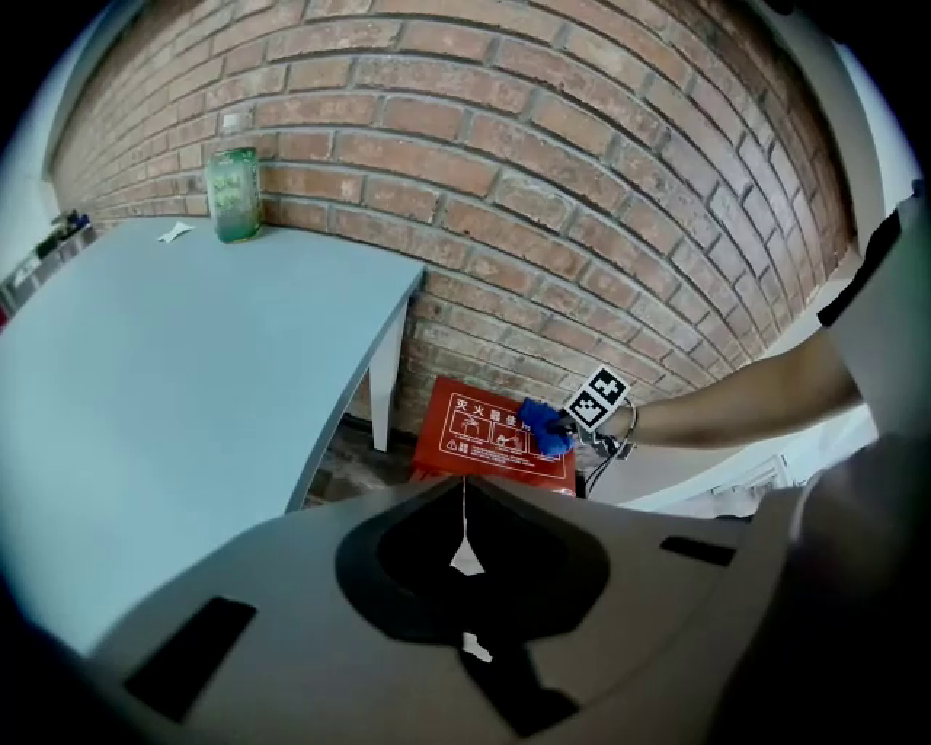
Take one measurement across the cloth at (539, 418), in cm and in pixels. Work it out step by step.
Physical span ≈ 14.3 cm
Edge pixels: (527, 399), (562, 453)
Span in pixels = √((562 - 527)² + (453 - 399)²) = 64 px
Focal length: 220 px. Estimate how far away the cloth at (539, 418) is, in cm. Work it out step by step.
Depth = focal length × physical span / span in pixels = 220 × 14.3 / 64 = 49.2 cm
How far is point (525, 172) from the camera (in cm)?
23.4
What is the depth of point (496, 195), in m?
0.26
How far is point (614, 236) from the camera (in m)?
0.27
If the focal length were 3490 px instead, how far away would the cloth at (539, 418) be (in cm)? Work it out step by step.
Depth = focal length × physical span / span in pixels = 3490 × 14.3 / 64 = 779.8 cm
